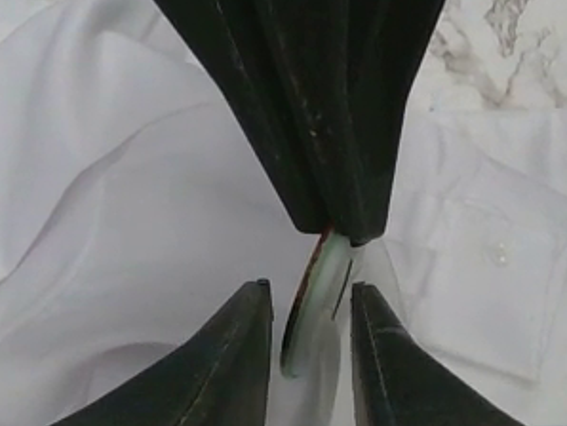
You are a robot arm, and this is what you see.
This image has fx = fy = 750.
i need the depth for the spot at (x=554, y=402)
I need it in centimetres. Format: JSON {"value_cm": 32.4}
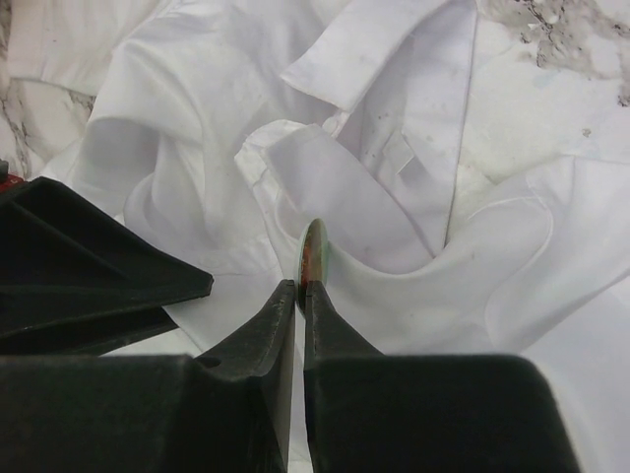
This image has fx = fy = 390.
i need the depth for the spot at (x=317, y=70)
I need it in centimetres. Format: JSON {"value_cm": 20.6}
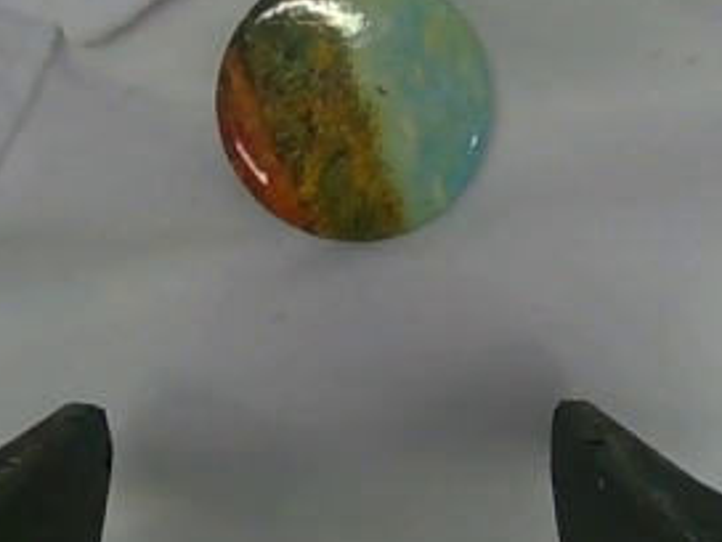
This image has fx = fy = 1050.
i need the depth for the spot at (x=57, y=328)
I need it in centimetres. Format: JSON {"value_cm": 18.6}
